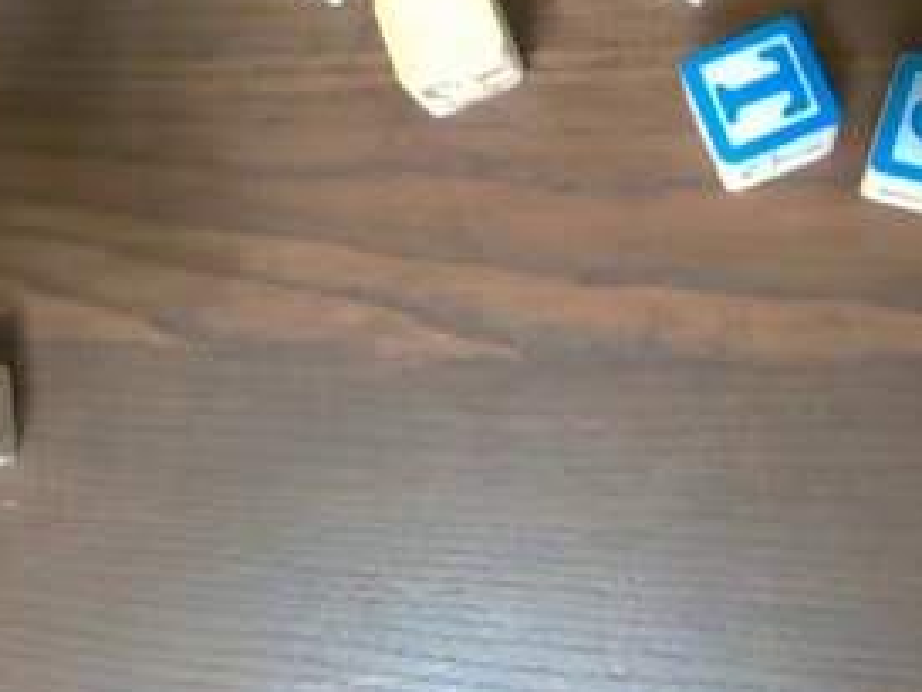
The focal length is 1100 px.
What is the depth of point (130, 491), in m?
0.330
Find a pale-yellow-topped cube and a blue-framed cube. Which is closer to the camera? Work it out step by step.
Pale-yellow-topped cube: pixel (437, 11), depth ≈ 29.3 cm
Blue-framed cube: pixel (761, 92), depth ≈ 26.6 cm
Comparison: 26.6 < 29.3
Closer to the camera: blue-framed cube
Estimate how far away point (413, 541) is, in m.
0.304
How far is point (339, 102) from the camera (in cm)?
33.0
